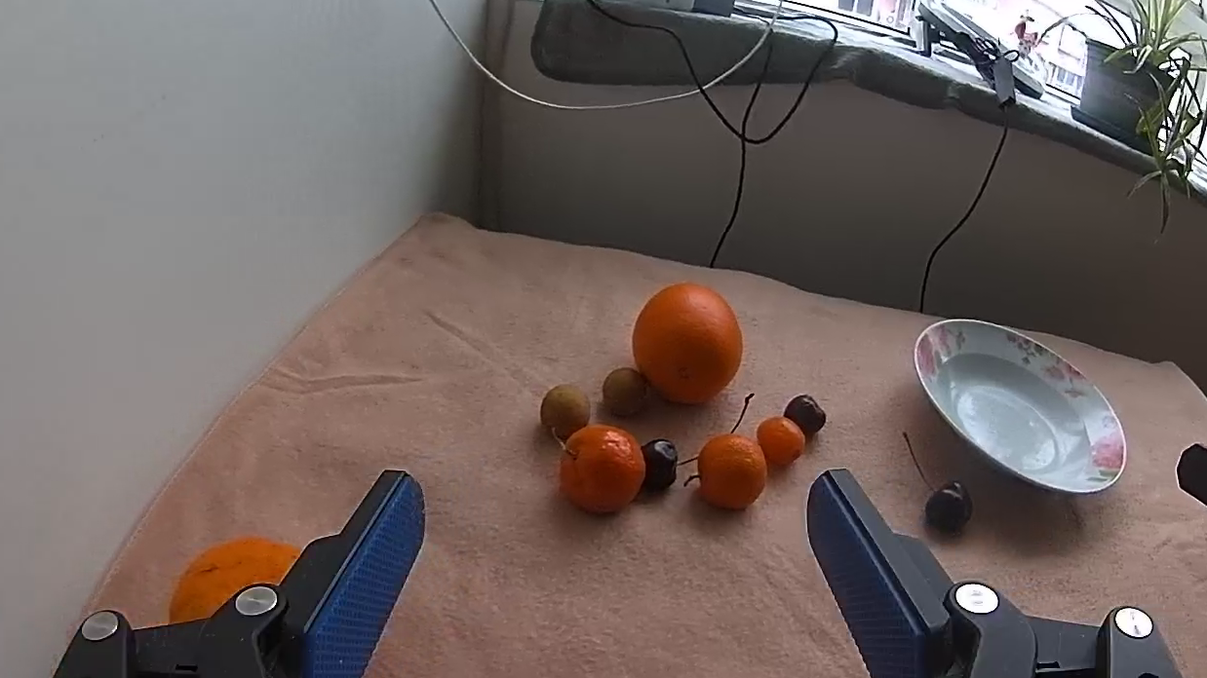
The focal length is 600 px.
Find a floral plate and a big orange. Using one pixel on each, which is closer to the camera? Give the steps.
Floral plate: at (1015, 398), depth ~ 37.4 cm
Big orange: at (684, 332), depth ~ 32.4 cm
Compare the depths: 32.4 < 37.4
Answer: big orange
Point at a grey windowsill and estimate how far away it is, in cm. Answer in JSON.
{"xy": [576, 46], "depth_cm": 54.0}
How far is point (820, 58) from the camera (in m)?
0.509
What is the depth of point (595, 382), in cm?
35.6
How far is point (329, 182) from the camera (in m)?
0.342
